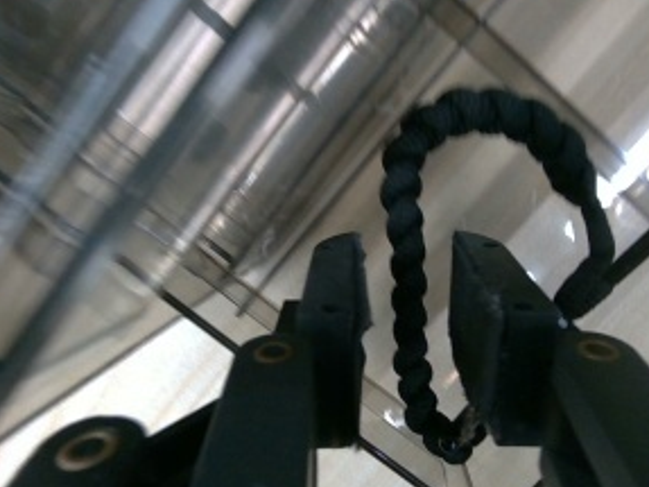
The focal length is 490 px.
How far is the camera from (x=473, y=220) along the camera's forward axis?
0.461ft

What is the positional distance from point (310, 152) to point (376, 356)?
65 millimetres

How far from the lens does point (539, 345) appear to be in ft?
0.223

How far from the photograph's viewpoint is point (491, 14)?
0.434ft

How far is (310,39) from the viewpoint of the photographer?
0.139 metres

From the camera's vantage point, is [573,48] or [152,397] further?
[152,397]

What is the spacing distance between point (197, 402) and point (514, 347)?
12.1 cm

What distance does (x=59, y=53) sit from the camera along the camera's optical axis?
14.9cm

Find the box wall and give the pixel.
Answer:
[57, 137]

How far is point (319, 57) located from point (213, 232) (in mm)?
60

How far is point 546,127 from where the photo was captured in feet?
0.305

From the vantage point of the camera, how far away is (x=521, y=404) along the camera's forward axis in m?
0.070

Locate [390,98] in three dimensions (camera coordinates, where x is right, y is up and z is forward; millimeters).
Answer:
(19, 41, 139)

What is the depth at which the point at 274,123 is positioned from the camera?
14.4cm

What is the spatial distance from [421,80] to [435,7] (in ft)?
0.065

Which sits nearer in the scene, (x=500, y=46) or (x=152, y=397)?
(x=500, y=46)

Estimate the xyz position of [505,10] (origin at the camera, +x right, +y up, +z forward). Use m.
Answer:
(0.050, 0.065, 0.132)

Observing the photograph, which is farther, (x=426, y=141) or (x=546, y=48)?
(x=546, y=48)
